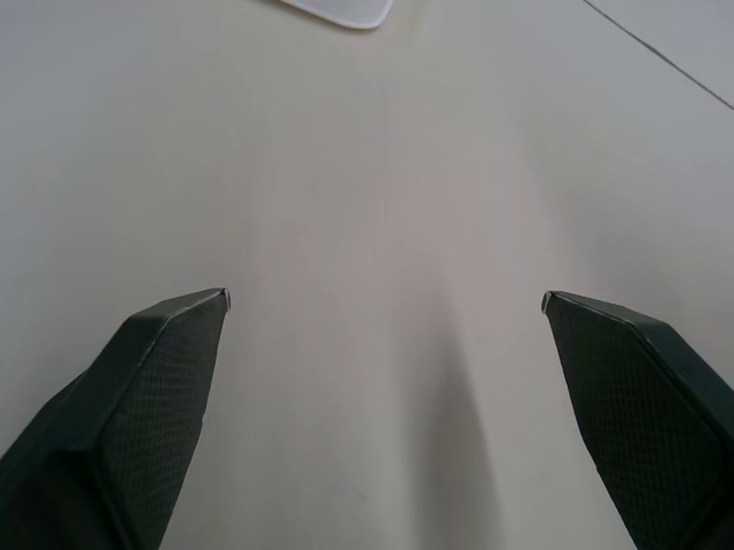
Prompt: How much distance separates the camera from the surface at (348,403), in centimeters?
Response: roughly 11.8 centimeters

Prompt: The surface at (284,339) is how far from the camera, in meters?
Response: roughly 0.124 meters

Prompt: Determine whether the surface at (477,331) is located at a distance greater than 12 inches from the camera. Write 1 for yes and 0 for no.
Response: 0

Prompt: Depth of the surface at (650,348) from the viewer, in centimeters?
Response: roughly 6.5 centimeters

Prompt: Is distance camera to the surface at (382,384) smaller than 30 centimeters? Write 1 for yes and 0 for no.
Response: 1

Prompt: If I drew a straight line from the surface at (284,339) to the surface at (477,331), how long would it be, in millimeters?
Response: roughly 58 millimeters

